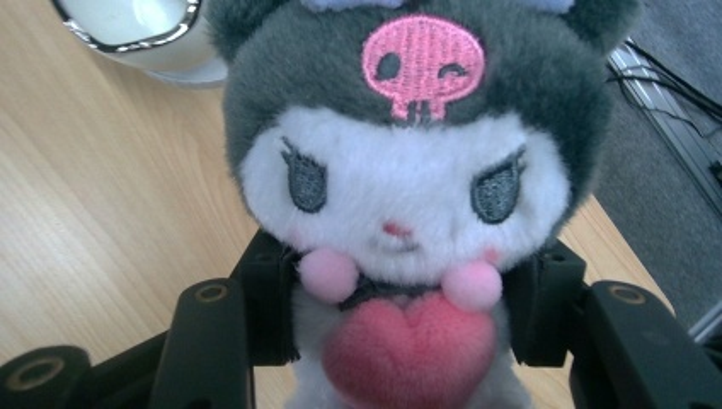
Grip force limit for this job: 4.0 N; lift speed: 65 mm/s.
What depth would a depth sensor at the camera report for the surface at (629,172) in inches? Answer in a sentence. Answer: Its depth is about 41.7 inches.
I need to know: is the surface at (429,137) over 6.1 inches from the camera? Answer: Nope
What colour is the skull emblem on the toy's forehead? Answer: pink
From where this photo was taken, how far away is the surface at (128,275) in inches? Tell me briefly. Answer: About 12.1 inches from the camera.
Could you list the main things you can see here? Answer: plush toy, black gripper, wooden table, white shiny-rimmed object, dark cables
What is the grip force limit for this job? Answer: 4.0 N
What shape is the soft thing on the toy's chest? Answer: It is shaped like a heart.
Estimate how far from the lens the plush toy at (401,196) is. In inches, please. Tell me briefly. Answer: Approximately 2.6 inches.
